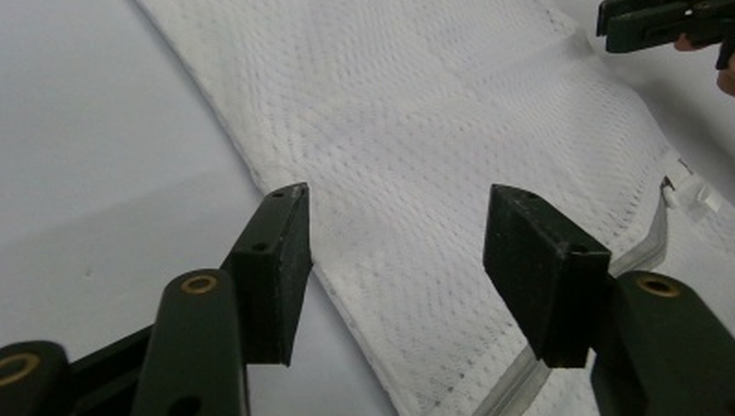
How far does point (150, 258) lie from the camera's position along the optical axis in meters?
0.13

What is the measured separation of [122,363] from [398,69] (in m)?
0.18

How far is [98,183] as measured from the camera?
0.13m

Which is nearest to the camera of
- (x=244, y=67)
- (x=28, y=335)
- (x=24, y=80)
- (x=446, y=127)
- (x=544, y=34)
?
(x=28, y=335)

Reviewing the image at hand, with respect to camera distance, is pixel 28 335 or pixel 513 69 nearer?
pixel 28 335

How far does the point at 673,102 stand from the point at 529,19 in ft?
0.48

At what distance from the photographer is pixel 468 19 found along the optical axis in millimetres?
260

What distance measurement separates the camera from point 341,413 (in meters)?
0.13

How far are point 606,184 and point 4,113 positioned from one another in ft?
0.94

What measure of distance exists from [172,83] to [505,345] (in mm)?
169

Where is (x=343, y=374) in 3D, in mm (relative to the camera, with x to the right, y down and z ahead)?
(-8, 57, 136)

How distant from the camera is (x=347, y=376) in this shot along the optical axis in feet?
0.45

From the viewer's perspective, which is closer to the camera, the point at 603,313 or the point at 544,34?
the point at 603,313

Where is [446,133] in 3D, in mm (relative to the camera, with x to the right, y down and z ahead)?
(40, -38, 203)

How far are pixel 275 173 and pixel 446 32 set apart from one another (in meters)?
0.15

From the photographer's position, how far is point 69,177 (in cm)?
12.6

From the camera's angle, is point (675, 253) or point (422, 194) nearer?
point (422, 194)

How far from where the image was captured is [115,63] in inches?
5.83

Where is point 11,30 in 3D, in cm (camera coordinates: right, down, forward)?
(-12.5, -6.3, 13.8)

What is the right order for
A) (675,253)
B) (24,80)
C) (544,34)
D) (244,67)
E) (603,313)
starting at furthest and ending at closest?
(544,34) > (675,253) > (244,67) > (24,80) > (603,313)

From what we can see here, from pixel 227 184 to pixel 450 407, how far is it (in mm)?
114

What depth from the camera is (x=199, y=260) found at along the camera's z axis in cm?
13.1

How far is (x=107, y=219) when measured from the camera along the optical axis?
12.5 cm
